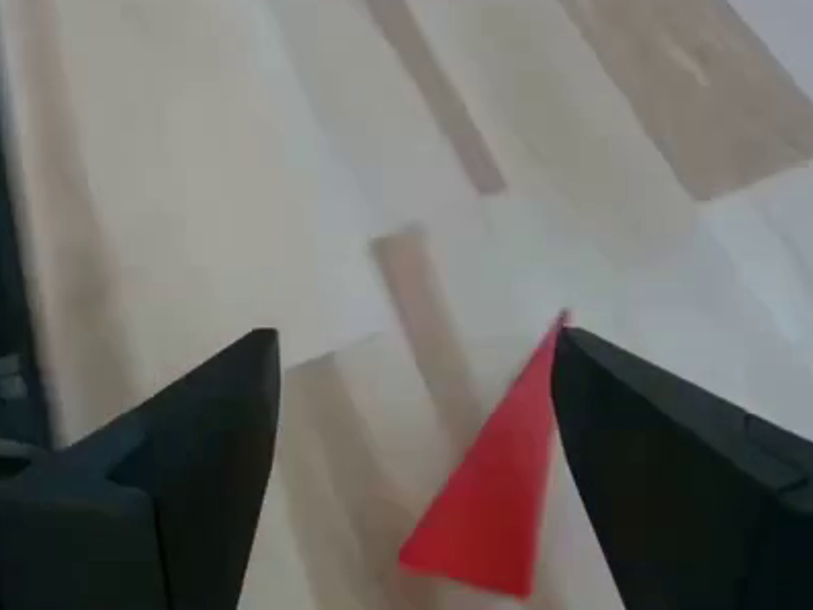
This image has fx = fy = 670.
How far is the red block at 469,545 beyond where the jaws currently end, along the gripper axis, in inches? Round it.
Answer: 1
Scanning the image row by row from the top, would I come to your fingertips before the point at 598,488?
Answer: yes
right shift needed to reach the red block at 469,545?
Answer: yes
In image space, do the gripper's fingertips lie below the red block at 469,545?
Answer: no
